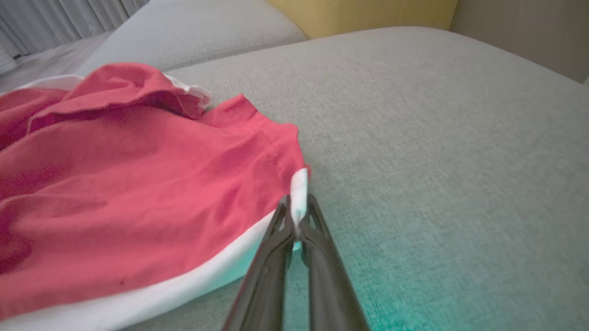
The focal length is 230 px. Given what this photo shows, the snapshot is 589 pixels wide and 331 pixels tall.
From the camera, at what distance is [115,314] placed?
9.7cm

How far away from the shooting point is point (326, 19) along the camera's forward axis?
46.6 centimetres

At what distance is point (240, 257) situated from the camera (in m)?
0.104

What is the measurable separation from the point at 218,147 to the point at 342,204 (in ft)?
0.269

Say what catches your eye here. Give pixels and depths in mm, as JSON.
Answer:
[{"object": "garment", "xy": [114, 192], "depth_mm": 133}]

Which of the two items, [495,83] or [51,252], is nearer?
[51,252]

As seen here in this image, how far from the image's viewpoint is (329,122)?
6.73 inches

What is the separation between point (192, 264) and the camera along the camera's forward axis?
0.107 metres

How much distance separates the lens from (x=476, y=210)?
4.50 inches

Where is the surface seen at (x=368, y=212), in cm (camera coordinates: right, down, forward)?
(3.9, 1.5, 12.0)

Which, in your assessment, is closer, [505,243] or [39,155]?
[505,243]

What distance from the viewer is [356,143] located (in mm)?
153

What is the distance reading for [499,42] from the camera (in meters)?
0.437

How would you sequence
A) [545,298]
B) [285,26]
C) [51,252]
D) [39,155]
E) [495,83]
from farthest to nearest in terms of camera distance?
[285,26] → [495,83] → [39,155] → [51,252] → [545,298]

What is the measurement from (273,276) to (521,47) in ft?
2.050

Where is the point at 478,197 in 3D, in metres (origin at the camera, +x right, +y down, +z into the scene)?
(0.098, 0.007, 0.118)

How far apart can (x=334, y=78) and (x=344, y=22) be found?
327mm

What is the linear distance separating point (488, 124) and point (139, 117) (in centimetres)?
24.3
